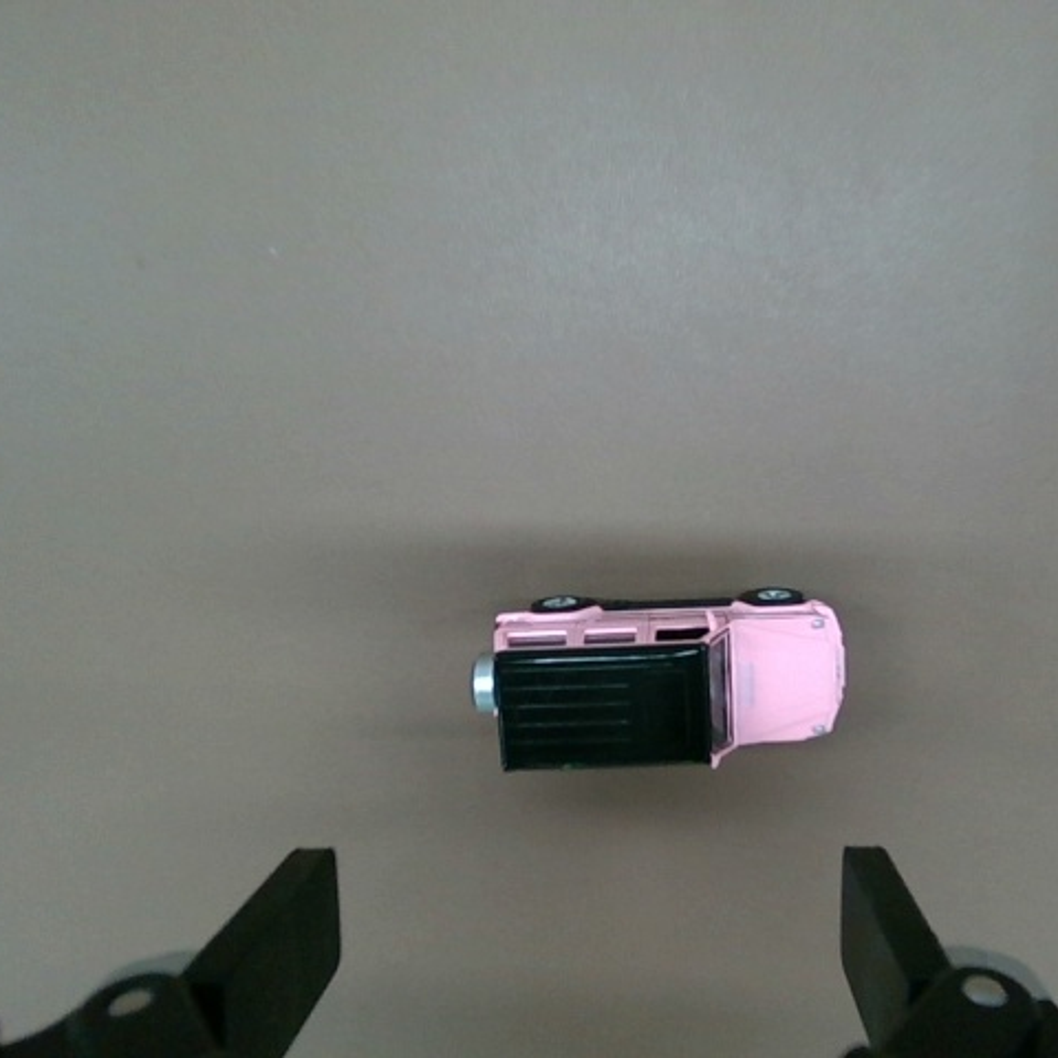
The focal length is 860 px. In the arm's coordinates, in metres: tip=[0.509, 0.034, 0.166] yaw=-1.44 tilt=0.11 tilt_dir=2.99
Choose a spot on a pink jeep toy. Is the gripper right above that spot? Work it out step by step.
Pink jeep toy: at (587, 682)
Spot straight below the gripper: (626, 654)
Gap right in the picture ≈ -0.013 m
Gap up in the picture ≈ -0.009 m
Picture right, in the arm's axes = (cos(yaw), sin(yaw)) = (cos(-1.44), sin(-1.44)) = (0.130, -0.991)
Picture up, in the arm's axes = (-sin(yaw), cos(yaw)) = (0.991, 0.130)
Move = gap right · picture right + gap up · picture up = -0.013 · (0.130, -0.991) + (-0.009) · (0.991, 0.130) = (-0.011, 0.012) m
New position = tip + move = (0.509, 0.034) + (-0.011, 0.012) = (0.498, 0.046) m
Length of the move = √((-0.011)² + 0.012²) = 0.016 m
Lined up (within 0.02 m)? 0.016 < 0.02, so yes
